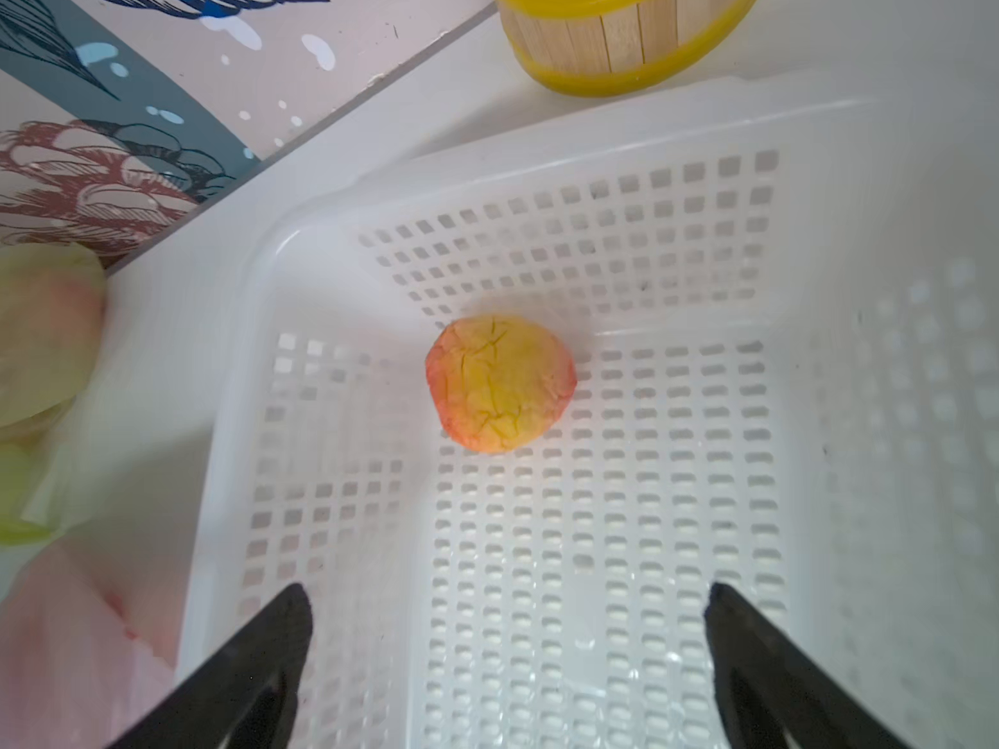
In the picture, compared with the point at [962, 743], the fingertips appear higher.
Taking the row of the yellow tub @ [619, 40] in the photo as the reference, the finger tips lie below it.
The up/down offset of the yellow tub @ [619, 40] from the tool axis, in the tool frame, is 126 mm up.
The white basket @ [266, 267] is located 171 mm from the end effector's fingertips.
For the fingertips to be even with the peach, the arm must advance 97 mm.
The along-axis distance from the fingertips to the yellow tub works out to 204 mm.
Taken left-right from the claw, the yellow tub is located 57 mm right.
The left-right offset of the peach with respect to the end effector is 3 mm left.
